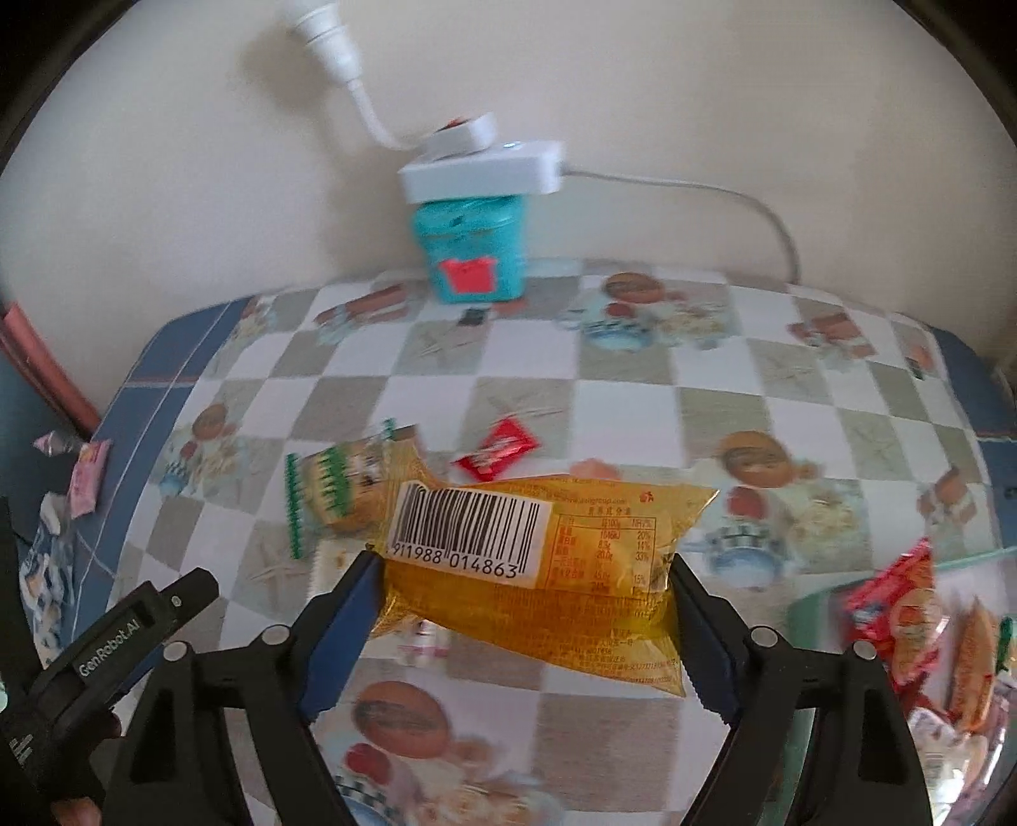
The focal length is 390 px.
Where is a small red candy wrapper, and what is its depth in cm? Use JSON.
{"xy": [499, 447], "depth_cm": 21.2}
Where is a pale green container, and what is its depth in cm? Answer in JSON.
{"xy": [806, 609], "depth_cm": 14.0}
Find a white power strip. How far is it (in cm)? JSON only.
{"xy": [484, 169], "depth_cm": 21.6}
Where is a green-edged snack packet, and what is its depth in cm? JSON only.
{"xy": [330, 490], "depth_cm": 20.4}
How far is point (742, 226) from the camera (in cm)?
26.9
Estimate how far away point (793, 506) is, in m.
0.19
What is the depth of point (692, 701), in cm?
14.3
